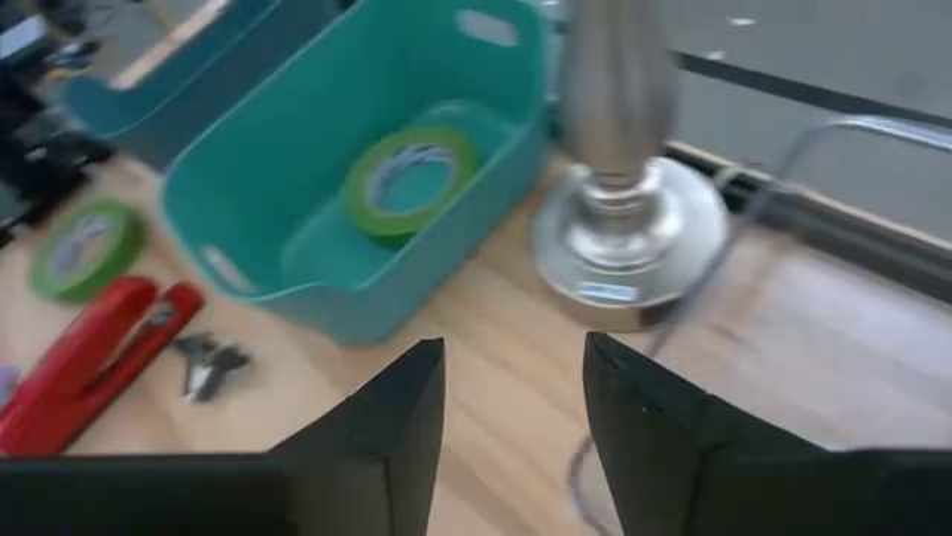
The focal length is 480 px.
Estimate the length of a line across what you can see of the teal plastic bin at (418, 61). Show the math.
Actual size ≈ 21.0 cm
Edge pixels: (294, 55), (466, 255)
Size in pixels = sqrt((466 - 294)^2 + (255 - 55)^2) = 264 px
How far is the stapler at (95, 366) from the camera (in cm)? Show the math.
Actual size ≈ 6.4 cm
Edge pixels: (63, 335), (121, 391)
Size in pixels = sqrt((121 - 63)^2 + (391 - 335)^2) = 81 px
Distance from the camera = focal length * actual size / size in pixels = 480 * 6.4 / 81 = 37.9 cm
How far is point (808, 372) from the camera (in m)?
0.275
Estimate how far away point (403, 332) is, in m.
0.368
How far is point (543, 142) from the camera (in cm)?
36.1
